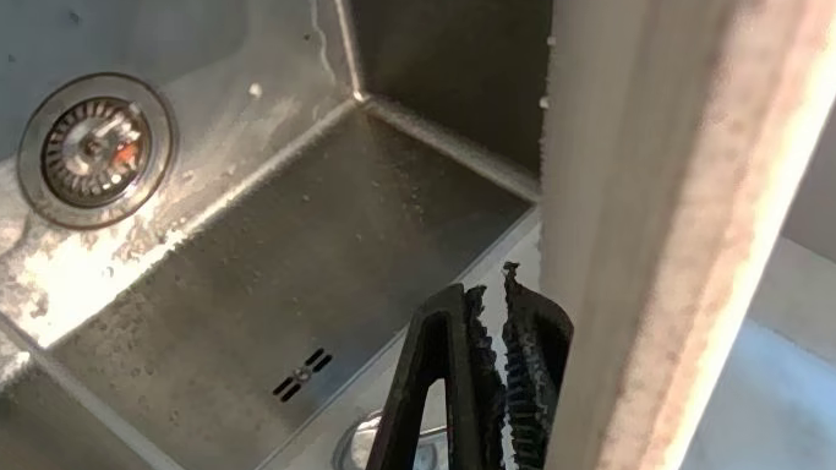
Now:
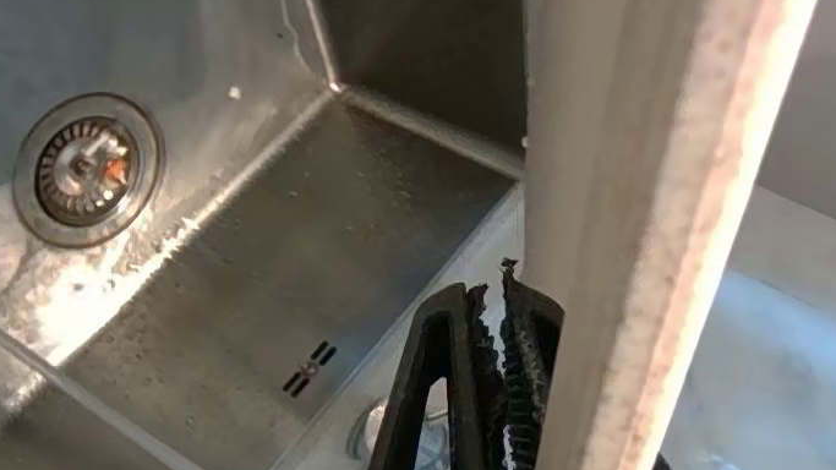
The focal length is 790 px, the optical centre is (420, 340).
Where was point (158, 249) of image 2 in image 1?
[162, 239]
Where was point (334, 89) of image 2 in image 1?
[358, 99]
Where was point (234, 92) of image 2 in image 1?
[254, 89]
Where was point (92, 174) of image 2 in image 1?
[101, 156]
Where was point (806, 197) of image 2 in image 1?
[825, 249]
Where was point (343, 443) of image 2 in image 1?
[329, 455]
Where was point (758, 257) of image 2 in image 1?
[773, 306]
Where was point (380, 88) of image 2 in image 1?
[403, 101]
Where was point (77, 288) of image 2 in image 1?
[75, 270]
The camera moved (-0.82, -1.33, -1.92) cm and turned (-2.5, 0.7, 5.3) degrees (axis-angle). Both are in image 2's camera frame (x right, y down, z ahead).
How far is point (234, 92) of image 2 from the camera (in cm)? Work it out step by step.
Same point in image 1: (254, 89)
Lens distortion: small
Without the rotation = (254, 89) rotated by (2.5, -0.7, -5.3) degrees = (217, 67)
Shift in y = 67 − 92 = -25 px
Pixels from centre = 67 − 340 = -273 px
Depth = (focal length × move down − pixels from centre × move ahead) ÷ shift = (790 × (-1.33) − (-273) × (-1.92)) ÷ (-25) = (-1050.7 − 524.16) ÷ (-25) = -1574.86 ÷ (-25) = 63.0 cm
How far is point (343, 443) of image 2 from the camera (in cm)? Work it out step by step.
Same point in image 1: (329, 455)
Lens distortion: small
Without the rotation = (329, 455) rotated by (2.5, -0.7, -5.3) degrees = (329, 428)
Shift in y = 428 − 443 = -15 px
Pixels from centre = 428 − 340 = 88 px
Depth = (focal length × move down − pixels from centre × move ahead) ÷ shift = (790 × (-1.33) − 88 × (-1.92)) ÷ (-15) = (-1050.7 − (-168.96)) ÷ (-15) = -881.74 ÷ (-15) = 58.8 cm
